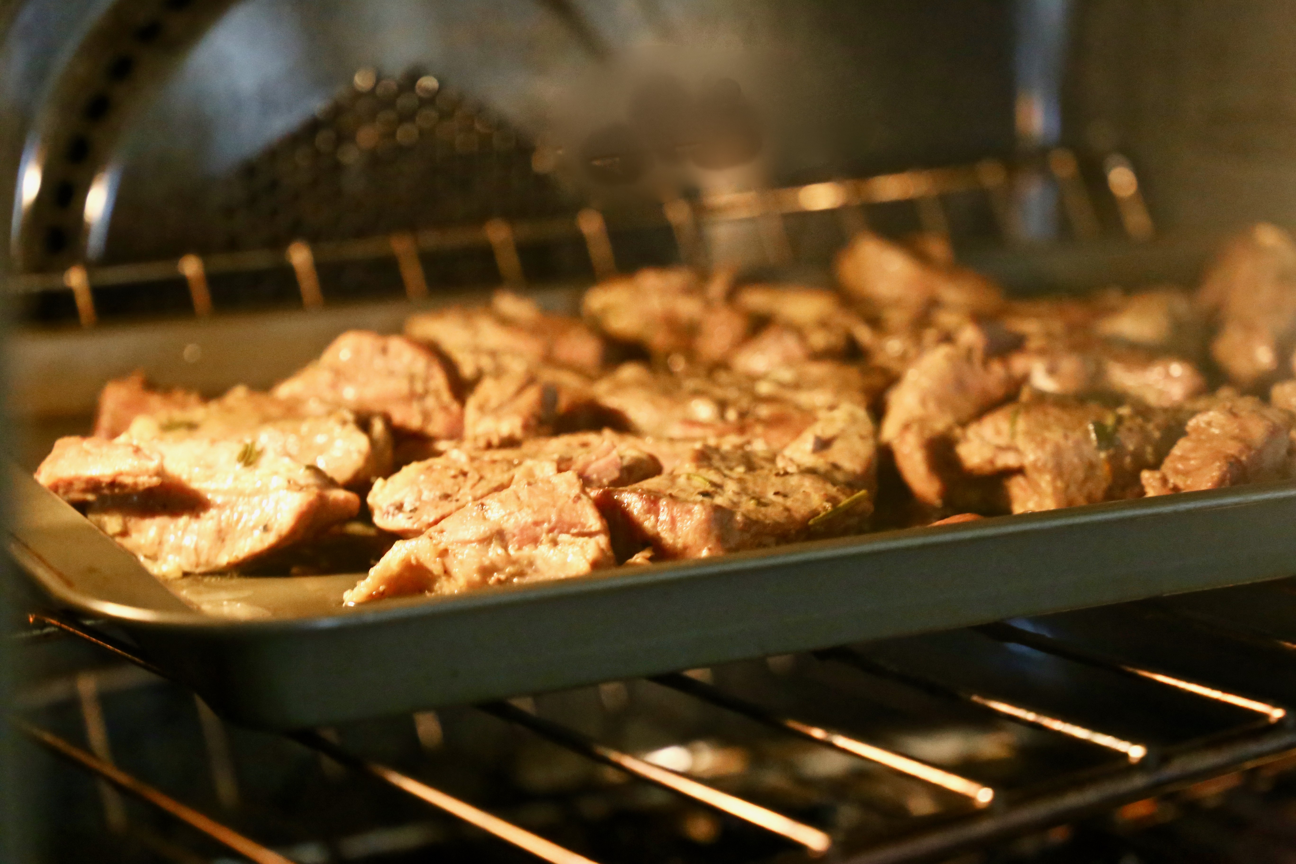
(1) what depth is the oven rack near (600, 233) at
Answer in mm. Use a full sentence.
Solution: The oven rack near (600, 233) appears at a camera distance of 762 mm.
